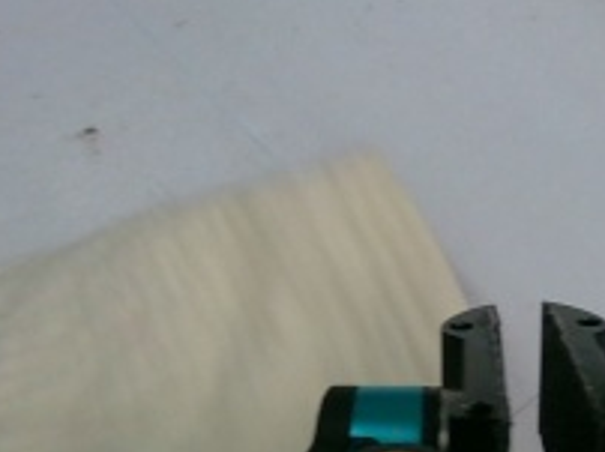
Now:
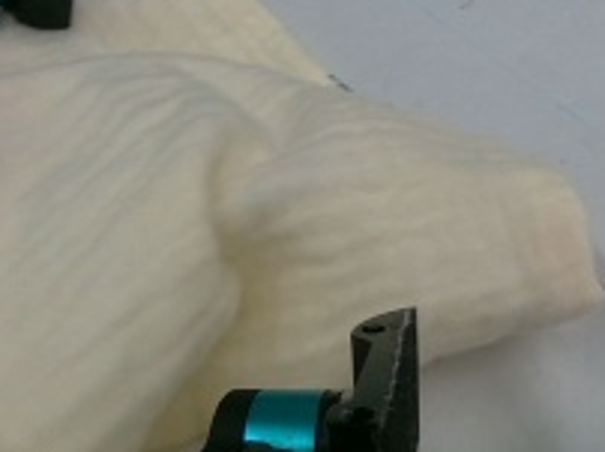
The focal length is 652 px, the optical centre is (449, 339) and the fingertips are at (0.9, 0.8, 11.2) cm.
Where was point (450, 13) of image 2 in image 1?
[165, 32]
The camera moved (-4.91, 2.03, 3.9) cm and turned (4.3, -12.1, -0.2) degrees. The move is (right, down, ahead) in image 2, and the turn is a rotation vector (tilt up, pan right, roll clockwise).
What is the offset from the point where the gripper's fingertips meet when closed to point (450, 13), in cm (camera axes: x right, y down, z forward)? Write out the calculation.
Match in image 1: (165, 32)
Lens distortion: small
Without the rotation = (165, 32) rotated by (-4.3, 12.1, 0.2) degrees = (324, 106)
Disparity in x = 324 - 450 = -126 px
Pixels from centre = 324 - 449 = -125 px
Depth = (focal length · move right - pixels from centre · move ahead) / disparity = (652 · (-4.91) - (-125) · 3.9) / (-126) = (-3201.32 - (-487.5)) / (-126) = -2713.82 / (-126) = 21.5 cm
Right of the camera = (x - centre x) · depth / focal length = (450 - 449) · 21.5 / 652 = 0.0 cm
Down from the camera = (y - centre y) · depth / focal length = (13 - 339) · 21.5 / 652 = -10.8 cm
Offset = (right, down, depth) - fingertips = (0.0, -10.8, 21.5) - (0.9, 0.8, 11.2) = (-0.9, -11.6, 10.3) cm
Between the fingers? no
